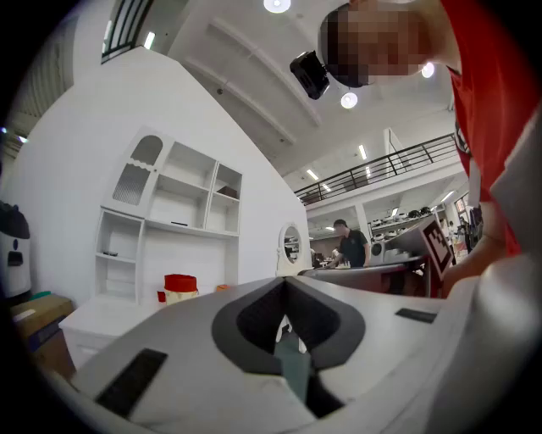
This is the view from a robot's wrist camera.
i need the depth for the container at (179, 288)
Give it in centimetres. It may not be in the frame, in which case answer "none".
53.5 centimetres.

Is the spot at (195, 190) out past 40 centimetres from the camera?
Yes.

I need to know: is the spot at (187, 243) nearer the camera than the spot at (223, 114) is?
Yes.

